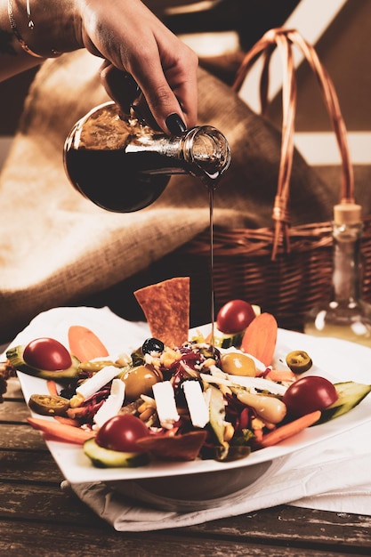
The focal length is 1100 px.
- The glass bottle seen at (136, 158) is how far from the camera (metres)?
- About 0.774 m
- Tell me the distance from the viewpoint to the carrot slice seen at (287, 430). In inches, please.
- About 25.5 in
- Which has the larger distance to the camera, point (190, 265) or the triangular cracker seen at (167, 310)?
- Point (190, 265)
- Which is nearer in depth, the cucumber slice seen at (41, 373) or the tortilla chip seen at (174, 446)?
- The tortilla chip
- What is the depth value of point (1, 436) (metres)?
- About 0.782 m
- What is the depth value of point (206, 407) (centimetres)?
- About 66.8 cm
